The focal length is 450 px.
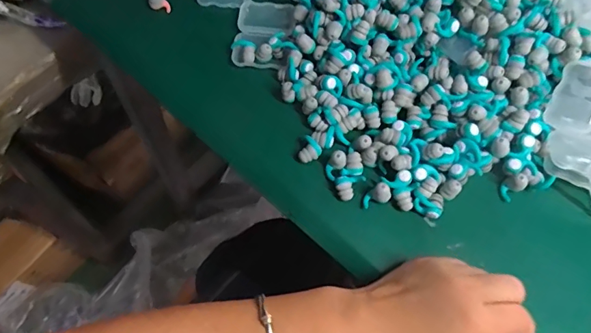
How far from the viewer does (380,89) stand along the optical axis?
1.291 feet

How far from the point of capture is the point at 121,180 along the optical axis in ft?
3.26

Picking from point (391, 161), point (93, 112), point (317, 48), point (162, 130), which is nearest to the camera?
point (391, 161)

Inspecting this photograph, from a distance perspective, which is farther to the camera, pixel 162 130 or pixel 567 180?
pixel 162 130

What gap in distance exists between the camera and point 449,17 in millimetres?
391

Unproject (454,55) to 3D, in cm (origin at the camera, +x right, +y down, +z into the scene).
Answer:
(13.7, -9.7, 40.5)

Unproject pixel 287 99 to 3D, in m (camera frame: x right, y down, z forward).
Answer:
(-0.008, -0.059, 0.398)

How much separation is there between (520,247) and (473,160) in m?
0.08

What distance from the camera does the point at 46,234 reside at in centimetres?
84.5

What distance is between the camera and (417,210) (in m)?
0.37

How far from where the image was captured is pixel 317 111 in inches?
15.33

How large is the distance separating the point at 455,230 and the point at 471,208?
0.080 ft

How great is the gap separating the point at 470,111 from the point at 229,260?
329 mm

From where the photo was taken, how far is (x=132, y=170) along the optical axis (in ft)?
3.29

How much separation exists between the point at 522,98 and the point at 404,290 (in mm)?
197

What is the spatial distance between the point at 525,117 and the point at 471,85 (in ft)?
0.16

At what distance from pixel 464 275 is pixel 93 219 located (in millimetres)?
886

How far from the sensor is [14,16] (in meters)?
0.51

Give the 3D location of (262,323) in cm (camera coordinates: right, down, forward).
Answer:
(-2.2, 10.3, 29.5)

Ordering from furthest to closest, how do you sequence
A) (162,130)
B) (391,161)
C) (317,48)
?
1. (162,130)
2. (317,48)
3. (391,161)

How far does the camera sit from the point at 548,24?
1.284 feet

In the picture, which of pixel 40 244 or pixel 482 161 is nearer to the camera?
pixel 482 161
